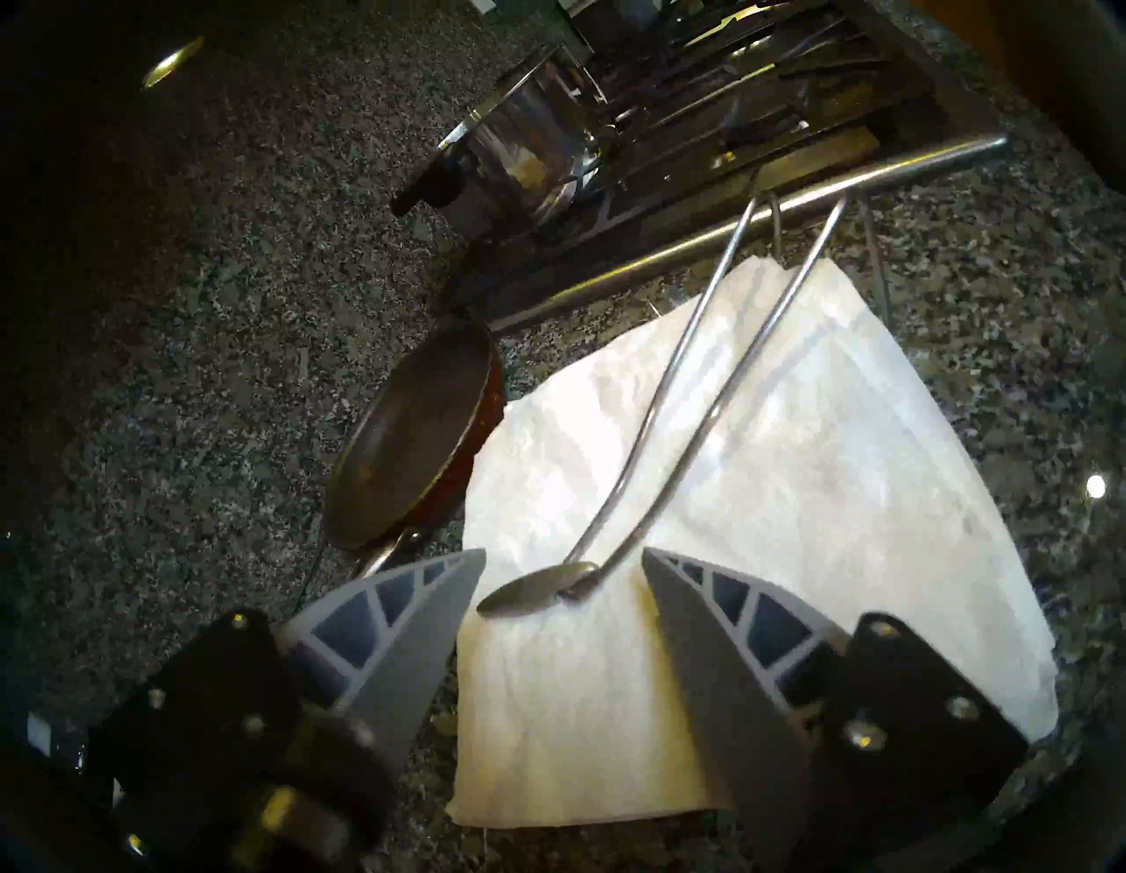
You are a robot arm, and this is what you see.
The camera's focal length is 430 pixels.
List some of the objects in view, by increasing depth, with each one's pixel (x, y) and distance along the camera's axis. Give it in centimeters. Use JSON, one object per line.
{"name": "white paper towel", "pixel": [833, 477], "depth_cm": 10.8}
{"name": "metal tongs", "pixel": [573, 578], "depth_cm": 14.6}
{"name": "gas stove", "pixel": [801, 105], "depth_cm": 25.4}
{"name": "stainless steel pot", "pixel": [521, 156], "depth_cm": 32.9}
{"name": "brown frying pan", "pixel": [406, 467], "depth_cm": 35.1}

